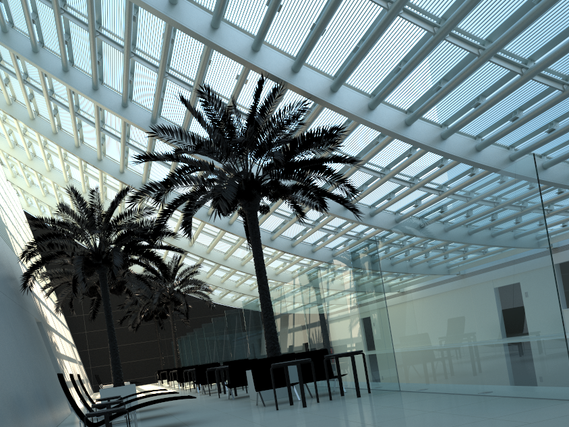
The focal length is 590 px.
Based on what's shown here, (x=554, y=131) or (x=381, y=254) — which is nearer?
(x=381, y=254)

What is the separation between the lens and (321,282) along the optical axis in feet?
41.4

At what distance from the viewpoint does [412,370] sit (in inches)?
356

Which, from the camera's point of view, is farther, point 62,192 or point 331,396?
point 62,192

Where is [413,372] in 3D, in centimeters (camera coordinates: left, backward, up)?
(-205, -903, -249)

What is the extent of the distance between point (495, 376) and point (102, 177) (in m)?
22.2

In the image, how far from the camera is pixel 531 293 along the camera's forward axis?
648 centimetres

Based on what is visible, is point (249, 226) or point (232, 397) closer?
point (249, 226)

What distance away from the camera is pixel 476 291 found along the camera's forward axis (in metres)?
7.42

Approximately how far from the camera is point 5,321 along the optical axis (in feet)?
38.8

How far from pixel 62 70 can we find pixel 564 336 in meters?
16.6

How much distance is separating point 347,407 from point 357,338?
273cm

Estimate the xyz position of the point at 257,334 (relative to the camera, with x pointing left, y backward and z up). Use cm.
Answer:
(82, -1765, -368)

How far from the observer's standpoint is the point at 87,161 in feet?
79.2

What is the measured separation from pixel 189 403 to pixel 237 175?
6.22 meters

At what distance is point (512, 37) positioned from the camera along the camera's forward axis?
10777 millimetres

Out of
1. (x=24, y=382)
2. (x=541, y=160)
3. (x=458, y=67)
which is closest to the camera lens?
(x=24, y=382)

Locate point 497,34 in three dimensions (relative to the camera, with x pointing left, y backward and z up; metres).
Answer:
(-3.85, -11.39, 3.18)

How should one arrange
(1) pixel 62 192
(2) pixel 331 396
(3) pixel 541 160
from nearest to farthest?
(2) pixel 331 396
(3) pixel 541 160
(1) pixel 62 192

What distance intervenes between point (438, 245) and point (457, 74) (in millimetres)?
5213

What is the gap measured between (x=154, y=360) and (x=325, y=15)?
3348 centimetres

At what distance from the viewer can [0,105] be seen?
78.0ft

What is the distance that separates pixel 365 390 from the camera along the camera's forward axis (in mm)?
10500
